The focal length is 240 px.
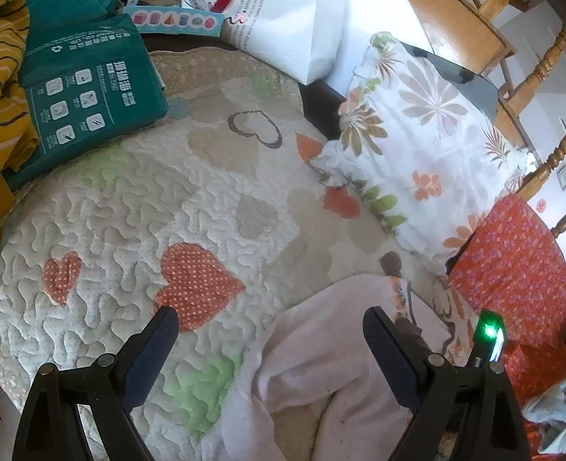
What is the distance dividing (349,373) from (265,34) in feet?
2.032

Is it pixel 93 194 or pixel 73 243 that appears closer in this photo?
pixel 73 243

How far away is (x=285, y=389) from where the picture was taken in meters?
0.201

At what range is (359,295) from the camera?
1.099 feet

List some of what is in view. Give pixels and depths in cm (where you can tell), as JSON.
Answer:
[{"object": "white bag", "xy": [286, 18]}, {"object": "quilt", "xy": [124, 220], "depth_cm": 19.9}, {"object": "green box", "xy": [85, 85]}, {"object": "orange flowered cushion", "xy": [511, 268]}, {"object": "floral pillow", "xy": [424, 132], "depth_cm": 41.7}]

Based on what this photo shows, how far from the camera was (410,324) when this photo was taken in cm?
36.1

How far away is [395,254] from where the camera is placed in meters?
0.453

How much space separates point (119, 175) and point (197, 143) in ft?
0.412

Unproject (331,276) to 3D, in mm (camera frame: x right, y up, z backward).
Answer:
(69, -64, -335)

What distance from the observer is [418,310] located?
0.397 metres

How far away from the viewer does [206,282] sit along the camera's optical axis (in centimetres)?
22.2

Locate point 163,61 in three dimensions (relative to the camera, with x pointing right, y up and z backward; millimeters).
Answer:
(-188, 277, -289)

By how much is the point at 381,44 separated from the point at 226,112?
1.320 ft

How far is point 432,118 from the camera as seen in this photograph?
40.3 cm

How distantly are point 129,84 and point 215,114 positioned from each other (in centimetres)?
16.6

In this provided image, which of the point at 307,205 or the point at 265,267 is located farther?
the point at 307,205

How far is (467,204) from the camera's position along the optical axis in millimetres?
421

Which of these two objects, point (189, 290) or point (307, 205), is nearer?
point (189, 290)
